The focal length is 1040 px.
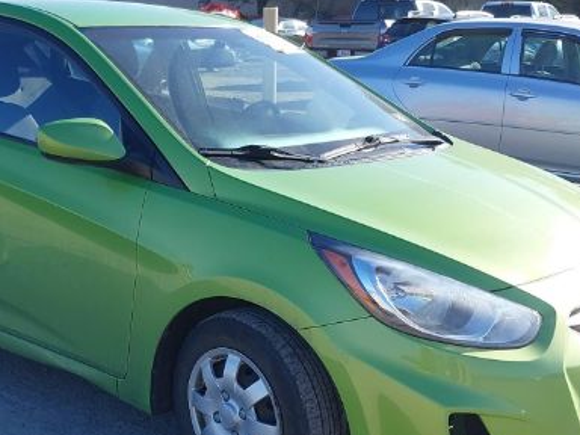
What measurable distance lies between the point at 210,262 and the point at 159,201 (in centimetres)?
34

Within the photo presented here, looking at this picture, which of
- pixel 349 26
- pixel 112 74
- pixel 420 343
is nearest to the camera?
pixel 420 343

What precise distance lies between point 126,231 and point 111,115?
50 centimetres

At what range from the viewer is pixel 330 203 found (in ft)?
11.6

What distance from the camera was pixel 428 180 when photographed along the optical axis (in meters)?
4.01

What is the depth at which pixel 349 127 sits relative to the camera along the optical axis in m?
4.47

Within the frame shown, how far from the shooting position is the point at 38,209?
12.9ft

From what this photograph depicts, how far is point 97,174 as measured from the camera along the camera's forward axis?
12.5ft

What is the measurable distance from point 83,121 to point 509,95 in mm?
6315

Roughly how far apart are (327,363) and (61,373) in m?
1.88

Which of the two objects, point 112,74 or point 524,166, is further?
point 524,166

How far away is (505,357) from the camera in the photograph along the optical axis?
3197 mm

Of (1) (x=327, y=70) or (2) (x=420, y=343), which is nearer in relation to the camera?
(2) (x=420, y=343)

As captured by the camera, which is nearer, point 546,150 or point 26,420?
point 26,420

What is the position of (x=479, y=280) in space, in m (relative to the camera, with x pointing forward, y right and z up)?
(3.30, 0.57, -0.19)

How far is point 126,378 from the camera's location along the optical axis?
3777 mm

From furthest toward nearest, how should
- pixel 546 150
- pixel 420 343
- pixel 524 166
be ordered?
pixel 546 150 > pixel 524 166 > pixel 420 343

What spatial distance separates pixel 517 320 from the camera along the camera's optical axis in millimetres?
3261

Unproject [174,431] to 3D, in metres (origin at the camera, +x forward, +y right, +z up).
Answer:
(4.24, -0.47, -0.88)

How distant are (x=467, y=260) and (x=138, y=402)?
1.30m

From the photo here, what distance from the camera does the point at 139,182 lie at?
3.71 metres

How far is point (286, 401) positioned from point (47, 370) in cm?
180

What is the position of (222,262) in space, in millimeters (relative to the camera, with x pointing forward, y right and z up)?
(3440, -223, -147)
